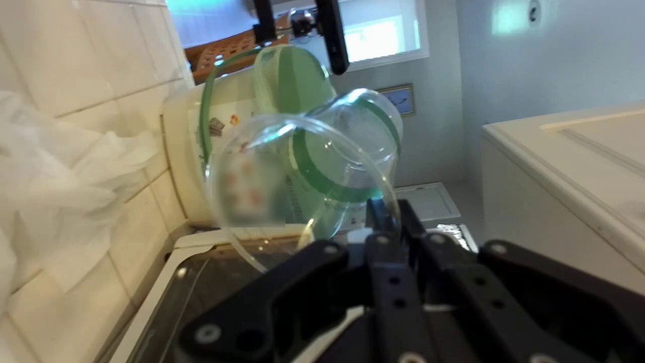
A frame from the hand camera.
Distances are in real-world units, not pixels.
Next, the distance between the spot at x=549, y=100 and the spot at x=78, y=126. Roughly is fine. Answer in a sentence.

The estimated distance from the spot at x=78, y=126 to the spot at x=549, y=100 is 323 cm.

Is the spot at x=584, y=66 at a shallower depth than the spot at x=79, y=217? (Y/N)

N

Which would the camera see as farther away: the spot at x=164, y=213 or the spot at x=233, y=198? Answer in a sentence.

Comparing the spot at x=233, y=198 and the spot at x=164, y=213, the more distant object is the spot at x=164, y=213.

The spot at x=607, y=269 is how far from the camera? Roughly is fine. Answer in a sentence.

The camera sees the spot at x=607, y=269 at a depth of 32 cm.

